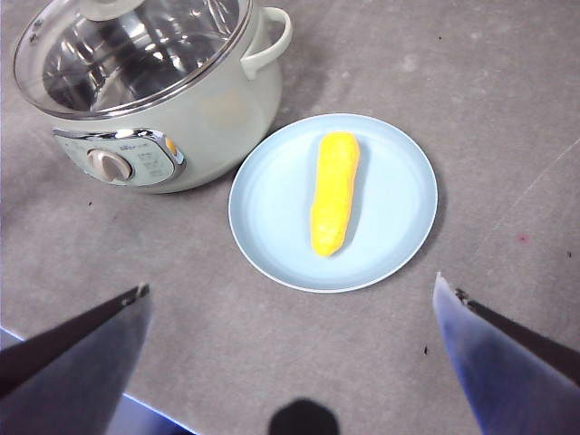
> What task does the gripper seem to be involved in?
Possibly moving food between plate and pot
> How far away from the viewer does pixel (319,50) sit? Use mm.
524mm
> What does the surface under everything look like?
It is a mottled grey-brown with small dark specks and a few faint scratches.
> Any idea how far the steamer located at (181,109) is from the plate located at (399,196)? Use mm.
215mm
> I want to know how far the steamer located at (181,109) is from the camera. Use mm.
348mm
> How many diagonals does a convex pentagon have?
Five
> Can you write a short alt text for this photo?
A robot gripper's view of a yellow item on a light blue plate, next to a pale electric pot with a clear lid.
